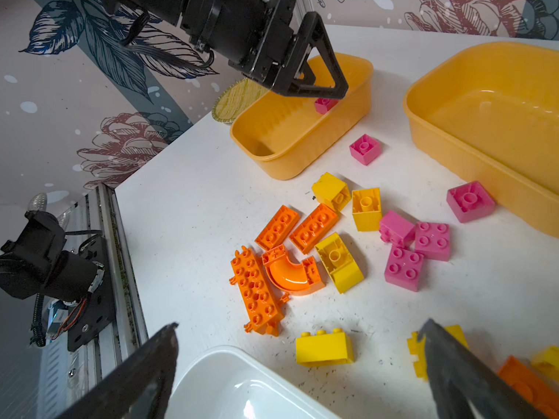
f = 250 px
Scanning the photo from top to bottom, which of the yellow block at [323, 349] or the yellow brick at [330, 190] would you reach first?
The yellow brick.
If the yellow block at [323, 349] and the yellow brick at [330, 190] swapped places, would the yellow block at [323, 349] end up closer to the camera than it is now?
No.
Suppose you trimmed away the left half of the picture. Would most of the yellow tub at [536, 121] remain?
Yes.
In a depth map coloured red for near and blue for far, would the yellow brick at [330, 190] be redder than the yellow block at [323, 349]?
No.
